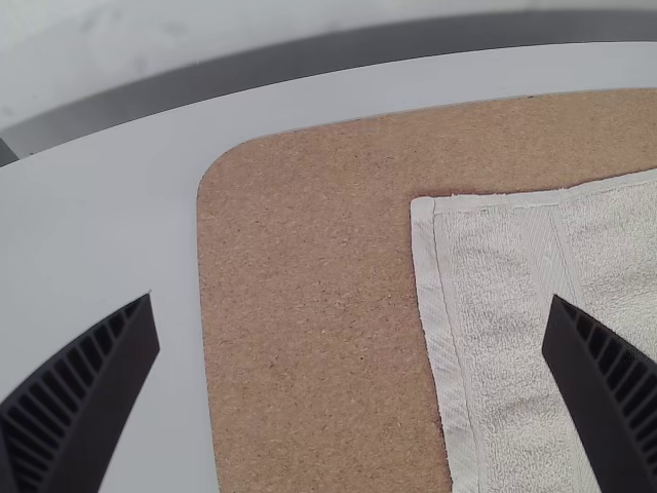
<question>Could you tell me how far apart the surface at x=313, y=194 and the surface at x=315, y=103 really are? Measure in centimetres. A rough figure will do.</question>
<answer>7</answer>
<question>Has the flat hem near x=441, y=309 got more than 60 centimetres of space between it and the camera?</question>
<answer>No</answer>
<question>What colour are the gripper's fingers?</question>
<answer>The gripper's fingers are dark grey or black.</answer>
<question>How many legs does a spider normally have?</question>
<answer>Eight legs</answer>
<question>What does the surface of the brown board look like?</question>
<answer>It has a fine, speckled, cork-like grain.</answer>
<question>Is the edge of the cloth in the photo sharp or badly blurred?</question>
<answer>Fairly sharp</answer>
